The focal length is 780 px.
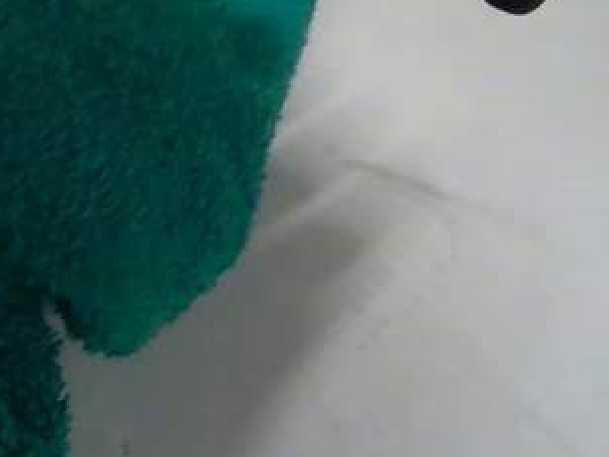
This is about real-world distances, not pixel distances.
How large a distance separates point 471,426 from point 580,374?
0.052 metres

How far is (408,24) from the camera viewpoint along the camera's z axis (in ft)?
1.093

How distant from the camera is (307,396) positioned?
7.38 inches

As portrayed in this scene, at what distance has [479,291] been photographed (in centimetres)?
24.4

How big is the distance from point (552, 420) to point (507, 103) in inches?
5.81

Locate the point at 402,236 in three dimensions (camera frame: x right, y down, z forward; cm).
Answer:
(2.9, 0.2, 24.3)

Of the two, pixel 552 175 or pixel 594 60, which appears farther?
pixel 594 60

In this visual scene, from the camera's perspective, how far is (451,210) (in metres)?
0.264

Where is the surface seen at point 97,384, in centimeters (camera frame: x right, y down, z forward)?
(-4.3, 3.3, 16.1)

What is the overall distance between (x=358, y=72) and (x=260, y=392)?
14.8 cm

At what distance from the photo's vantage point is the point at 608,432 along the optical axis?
0.233 m

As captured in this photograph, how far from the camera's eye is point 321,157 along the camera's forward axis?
24.8cm

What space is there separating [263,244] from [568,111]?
0.642 feet

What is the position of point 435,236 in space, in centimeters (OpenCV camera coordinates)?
(4.0, 0.2, 25.1)

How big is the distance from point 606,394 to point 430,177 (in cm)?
8.4

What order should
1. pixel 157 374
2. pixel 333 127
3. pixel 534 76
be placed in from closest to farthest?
pixel 157 374, pixel 333 127, pixel 534 76

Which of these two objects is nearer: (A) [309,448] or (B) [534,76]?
(A) [309,448]

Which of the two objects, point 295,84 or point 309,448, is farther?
point 295,84

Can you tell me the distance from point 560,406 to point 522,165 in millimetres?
104

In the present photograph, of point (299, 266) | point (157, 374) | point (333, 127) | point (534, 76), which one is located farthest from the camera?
point (534, 76)

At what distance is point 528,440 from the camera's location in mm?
215

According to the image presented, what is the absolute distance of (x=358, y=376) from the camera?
199 millimetres

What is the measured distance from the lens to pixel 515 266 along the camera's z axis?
0.857 feet
